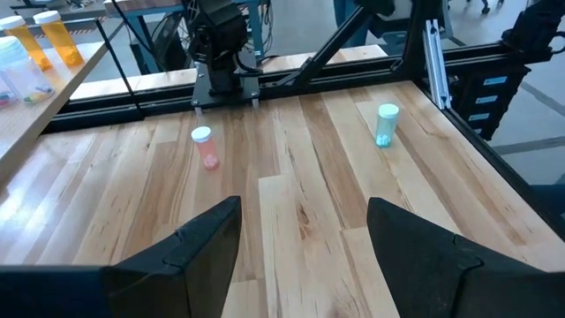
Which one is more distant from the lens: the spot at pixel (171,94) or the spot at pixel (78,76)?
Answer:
The spot at pixel (171,94)
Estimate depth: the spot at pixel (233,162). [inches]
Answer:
16.8 in
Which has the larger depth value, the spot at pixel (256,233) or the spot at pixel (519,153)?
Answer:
The spot at pixel (519,153)
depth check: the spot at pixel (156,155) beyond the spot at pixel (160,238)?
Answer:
Yes
